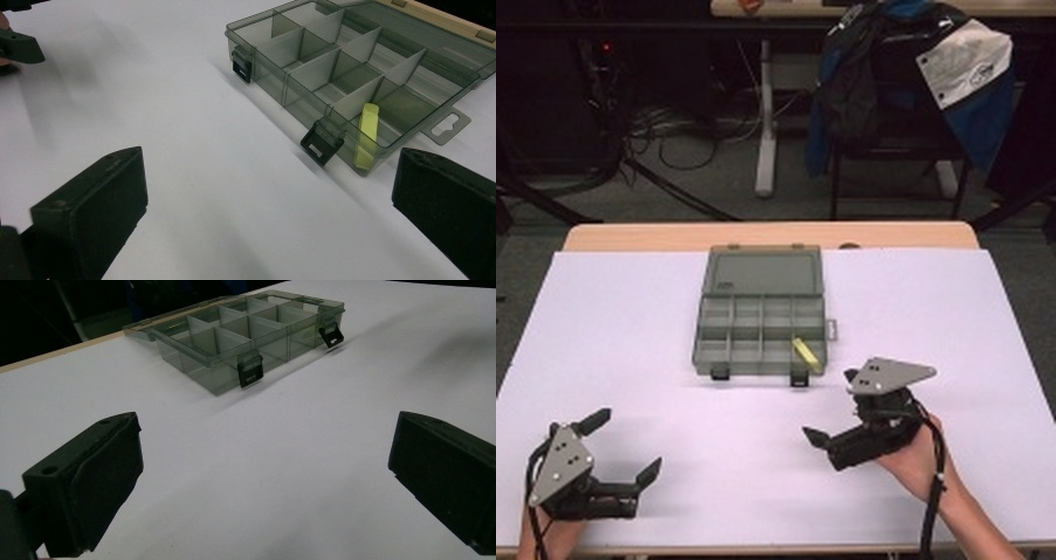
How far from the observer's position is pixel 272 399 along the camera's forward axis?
235mm

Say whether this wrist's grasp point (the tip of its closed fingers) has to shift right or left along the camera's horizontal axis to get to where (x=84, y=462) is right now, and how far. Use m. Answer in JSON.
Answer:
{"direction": "left", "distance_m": 0.051}

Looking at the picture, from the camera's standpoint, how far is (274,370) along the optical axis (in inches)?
10.90

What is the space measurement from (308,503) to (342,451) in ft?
0.17

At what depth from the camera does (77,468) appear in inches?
2.44

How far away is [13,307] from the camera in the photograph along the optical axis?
135.8cm

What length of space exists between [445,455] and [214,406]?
0.622 ft

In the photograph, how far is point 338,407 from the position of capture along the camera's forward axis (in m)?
0.22

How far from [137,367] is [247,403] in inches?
6.31

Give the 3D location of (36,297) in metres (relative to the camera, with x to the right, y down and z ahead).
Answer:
(-1.109, -0.643, 1.324)

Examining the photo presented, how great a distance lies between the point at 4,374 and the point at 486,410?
0.52 m

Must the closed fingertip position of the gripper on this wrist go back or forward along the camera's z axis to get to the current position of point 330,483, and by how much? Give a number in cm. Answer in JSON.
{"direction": "forward", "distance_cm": 4.6}

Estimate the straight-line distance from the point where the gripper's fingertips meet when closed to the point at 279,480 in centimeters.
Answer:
6.0

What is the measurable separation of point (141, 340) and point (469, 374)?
0.40 m

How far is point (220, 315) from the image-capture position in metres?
0.34

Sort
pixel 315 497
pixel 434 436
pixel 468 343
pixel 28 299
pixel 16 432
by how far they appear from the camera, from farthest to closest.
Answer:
pixel 28 299
pixel 468 343
pixel 16 432
pixel 315 497
pixel 434 436

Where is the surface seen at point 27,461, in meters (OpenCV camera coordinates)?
(-0.171, 0.032, 0.195)

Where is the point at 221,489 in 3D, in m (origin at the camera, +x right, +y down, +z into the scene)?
(-0.017, 0.044, 0.162)

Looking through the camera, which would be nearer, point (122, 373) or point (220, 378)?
point (220, 378)

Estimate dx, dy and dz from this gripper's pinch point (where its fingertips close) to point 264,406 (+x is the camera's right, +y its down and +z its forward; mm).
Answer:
(5, -20, 114)

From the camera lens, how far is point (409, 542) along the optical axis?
12.8 cm

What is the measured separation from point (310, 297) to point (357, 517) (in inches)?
11.57

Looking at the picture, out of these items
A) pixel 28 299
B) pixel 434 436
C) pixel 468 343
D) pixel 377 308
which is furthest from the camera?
pixel 28 299

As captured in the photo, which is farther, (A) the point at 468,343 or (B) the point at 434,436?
(A) the point at 468,343

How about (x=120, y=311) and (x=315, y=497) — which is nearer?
(x=315, y=497)

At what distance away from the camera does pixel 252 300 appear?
354 mm

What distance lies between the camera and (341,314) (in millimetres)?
305
